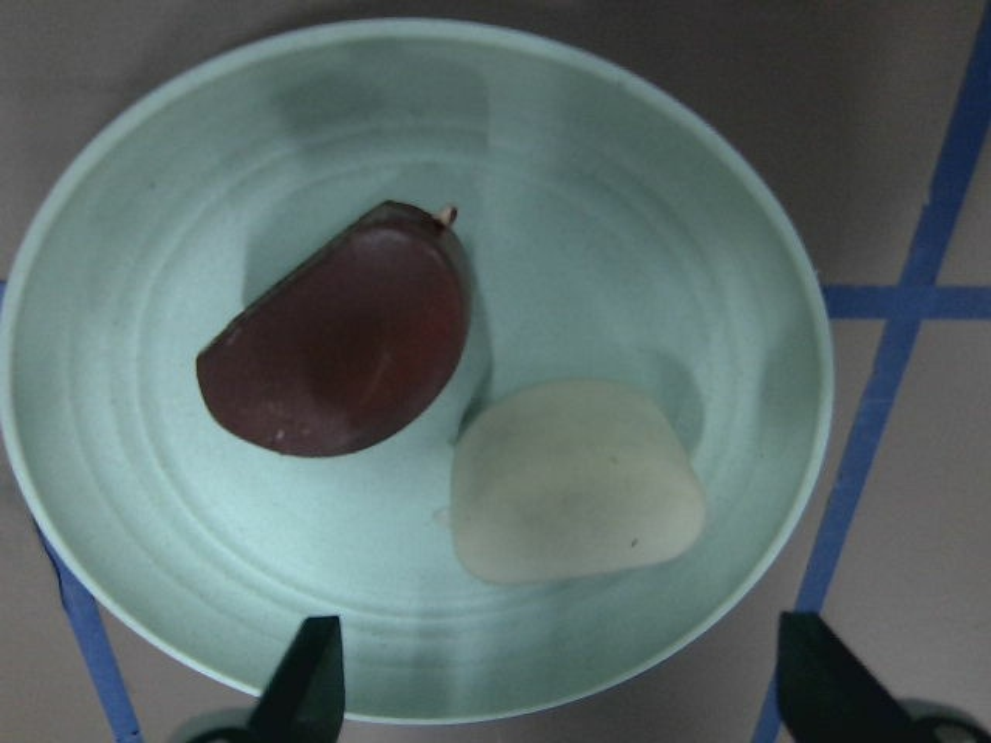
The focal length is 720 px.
To bring the dark bun at <341, 358> and the gripper together by moving only the dark bun at <341, 358>, which way should it go in the camera view: left or right? Answer: right
If this image were projected onto a thin screen and watched from behind the screen, would the cream bun at <573, 483> appear to the left or right of the dark bun at <341, 358>? Answer: left
In a coordinate system for this image where y increases upward, would the dark bun at <341, 358> get a lower y value than the cream bun at <573, 483>? Answer: no
